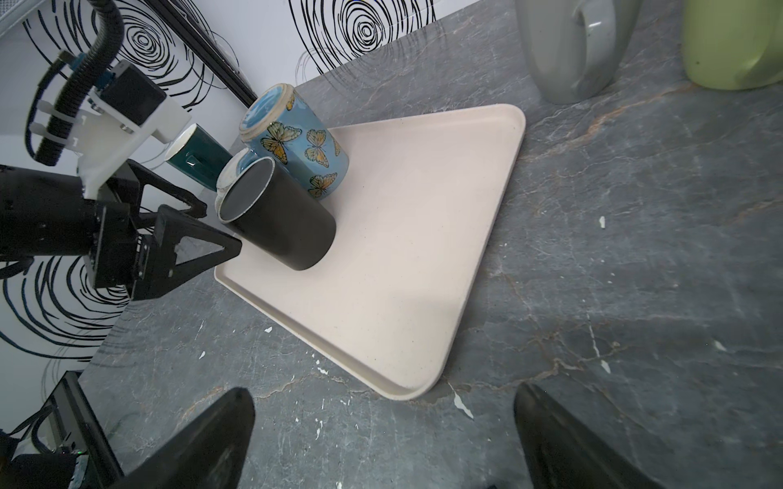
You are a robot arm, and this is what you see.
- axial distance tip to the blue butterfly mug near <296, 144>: 0.27 m
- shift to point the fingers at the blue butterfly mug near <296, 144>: 0.10 m to the left and 0.04 m up
